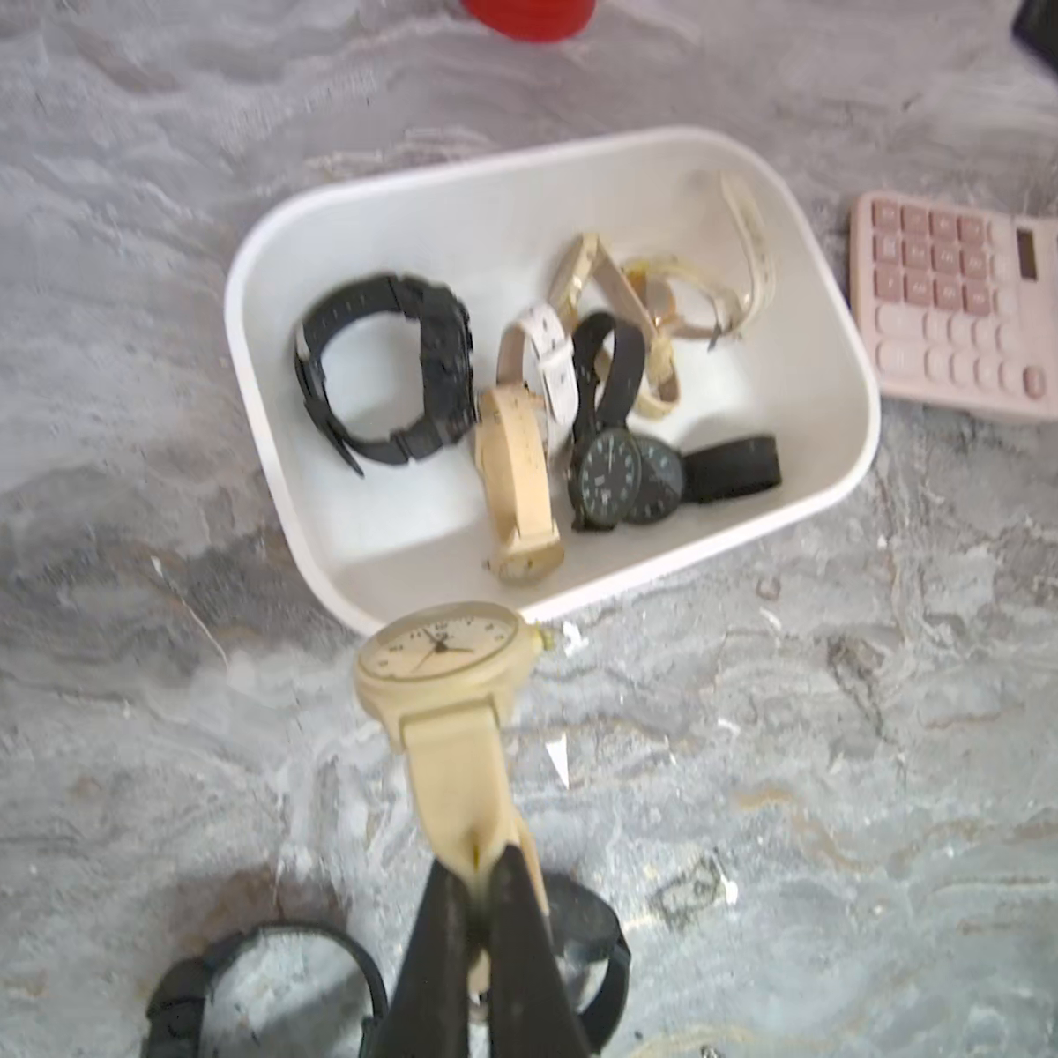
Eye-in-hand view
(1) To put the chunky black watch at <409, 295> where the pink calculator at <997, 306> is, should it go right or left in the photo?
A) left
B) right
Solution: B
(2) Relative to the beige watch at <510, 435>, how far left/right, up/down and forward/back is the chunky black watch at <409, 295>, using the camera's directions?
A) 4 centimeters to the right, 6 centimeters up, 2 centimeters forward
B) 4 centimeters to the right, 6 centimeters down, 2 centimeters forward
C) 4 centimeters to the left, 6 centimeters down, 2 centimeters forward
D) 4 centimeters to the left, 6 centimeters up, 2 centimeters forward
Solution: D
(3) Is the chunky black watch at <409, 295> narrow enough to fit between fingers that open to 4 centimeters?
A) Yes
B) No
Solution: B
